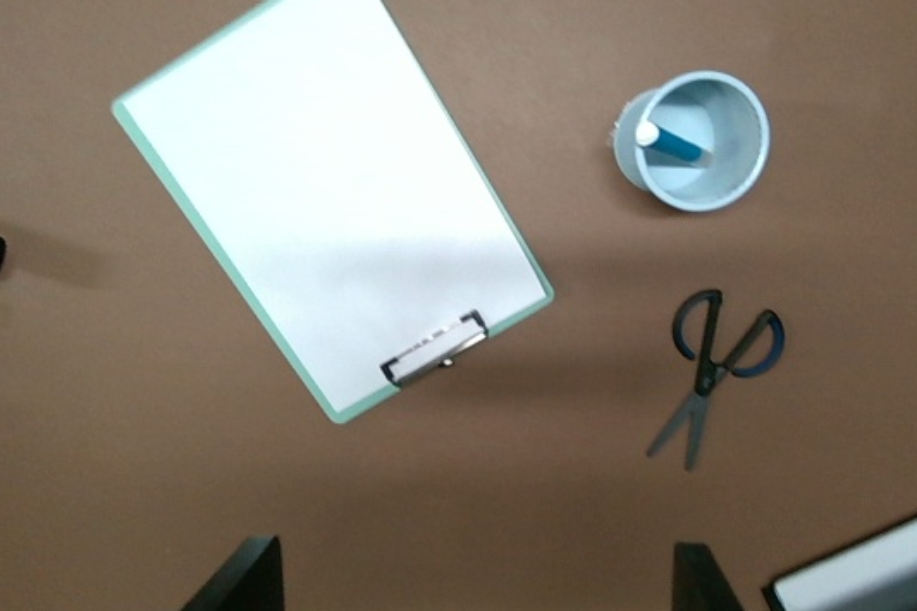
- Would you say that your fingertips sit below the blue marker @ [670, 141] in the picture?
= yes
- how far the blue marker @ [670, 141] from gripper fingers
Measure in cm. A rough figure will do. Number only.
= 36
